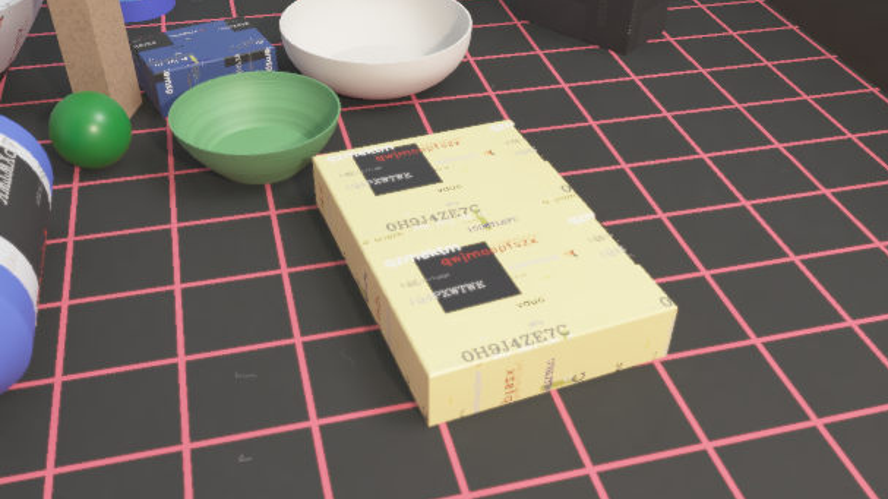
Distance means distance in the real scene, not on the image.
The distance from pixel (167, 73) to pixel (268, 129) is 6.5 centimeters.
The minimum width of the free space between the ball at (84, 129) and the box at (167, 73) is 3.3 centimeters.
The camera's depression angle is 38°.
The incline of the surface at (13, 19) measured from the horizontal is 60°.
